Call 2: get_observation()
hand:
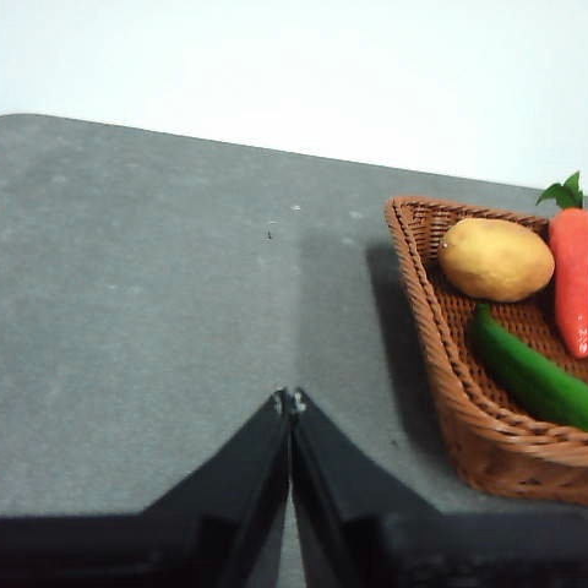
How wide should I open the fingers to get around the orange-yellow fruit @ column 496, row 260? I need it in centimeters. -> about 8.6 cm
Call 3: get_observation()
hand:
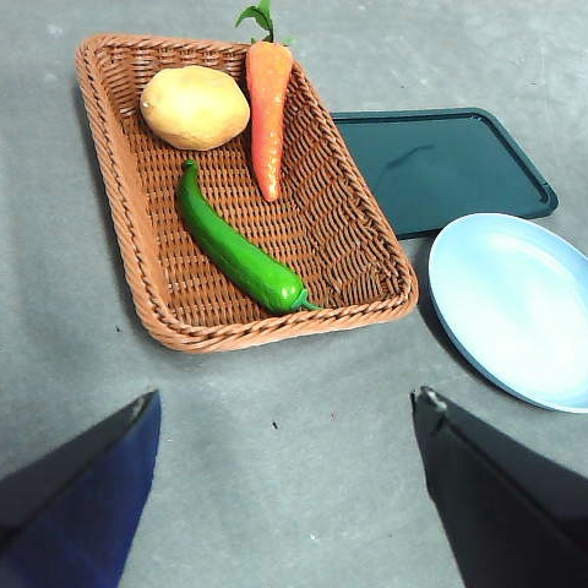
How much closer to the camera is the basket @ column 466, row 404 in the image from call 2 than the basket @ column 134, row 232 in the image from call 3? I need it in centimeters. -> 9.4 cm
